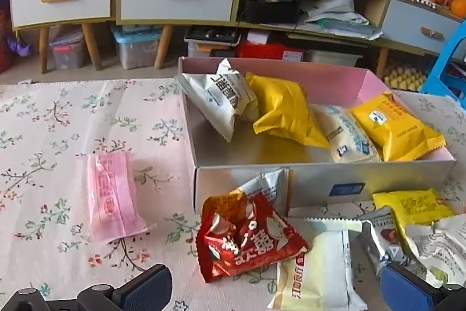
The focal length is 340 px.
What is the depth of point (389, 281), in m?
0.127
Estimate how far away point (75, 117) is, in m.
0.315
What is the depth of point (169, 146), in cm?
30.9
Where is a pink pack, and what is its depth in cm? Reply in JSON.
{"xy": [110, 197], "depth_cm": 21.9}
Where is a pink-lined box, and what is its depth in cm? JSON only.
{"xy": [321, 174], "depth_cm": 25.6}
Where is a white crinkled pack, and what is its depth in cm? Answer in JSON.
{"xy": [445, 254], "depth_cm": 22.0}
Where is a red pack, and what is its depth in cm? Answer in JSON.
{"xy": [247, 239], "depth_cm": 20.5}
